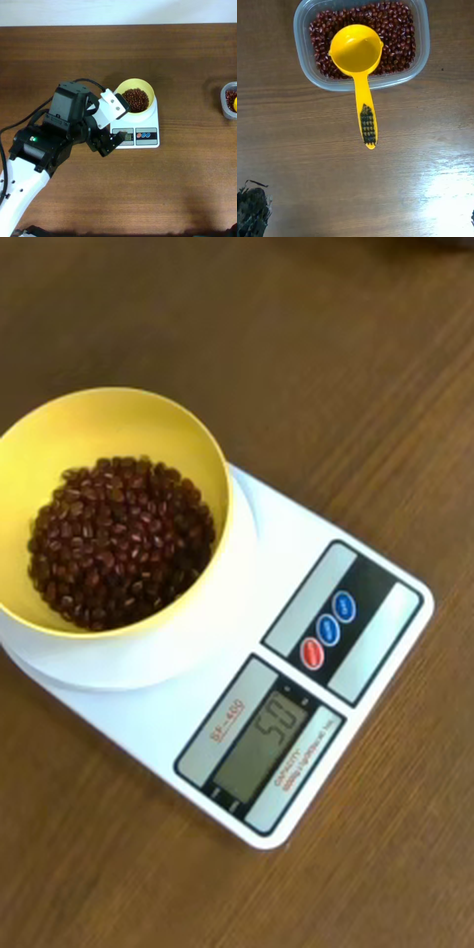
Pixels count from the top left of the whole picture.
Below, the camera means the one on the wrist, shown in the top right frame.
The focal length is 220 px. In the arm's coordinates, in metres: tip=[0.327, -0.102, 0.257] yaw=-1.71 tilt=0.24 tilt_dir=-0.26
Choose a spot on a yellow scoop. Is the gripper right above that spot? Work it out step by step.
Yellow scoop: pixel (355, 49)
Where the gripper would land: (369, 123)
Offset right in the image ≈ -0.019 m
Offset up in the image ≈ 0.089 m
Image right, in the arm's axes = (cos(yaw), sin(yaw)) = (cos(-1.71), sin(-1.71)) = (-0.139, -0.990)
Image up, in the arm's axes = (-sin(yaw), cos(yaw)) = (0.990, -0.139)
Move = offset right × image right + offset up × image up = -0.019 × (-0.139, -0.990) + 0.089 × (0.990, -0.139) = (0.091, 0.006) m
Target = tip + move = (0.327, -0.102) + (0.091, 0.006) = (0.418, -0.096) m
Length of the move = √(0.091² + 0.006²) = 0.091 m
Lined up (within 0.02 m)? 0.091 ≥ 0.02, so no
